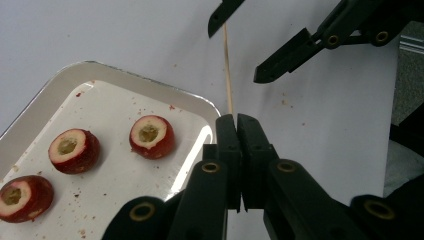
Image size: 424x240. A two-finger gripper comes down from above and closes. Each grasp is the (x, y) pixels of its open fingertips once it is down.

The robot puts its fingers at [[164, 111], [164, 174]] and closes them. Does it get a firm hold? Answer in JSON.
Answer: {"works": true}

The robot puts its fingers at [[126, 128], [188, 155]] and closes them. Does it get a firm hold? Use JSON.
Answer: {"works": true}

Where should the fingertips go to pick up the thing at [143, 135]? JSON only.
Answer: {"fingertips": [[126, 164], [184, 121]]}

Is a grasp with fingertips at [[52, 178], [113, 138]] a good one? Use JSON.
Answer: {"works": true}

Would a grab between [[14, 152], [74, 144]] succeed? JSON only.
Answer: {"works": false, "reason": "finger_hits_object"}

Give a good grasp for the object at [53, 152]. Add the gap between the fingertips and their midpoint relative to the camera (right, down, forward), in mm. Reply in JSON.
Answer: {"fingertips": [[44, 160], [118, 148]], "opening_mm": 55, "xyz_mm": [-96, 26, 159]}

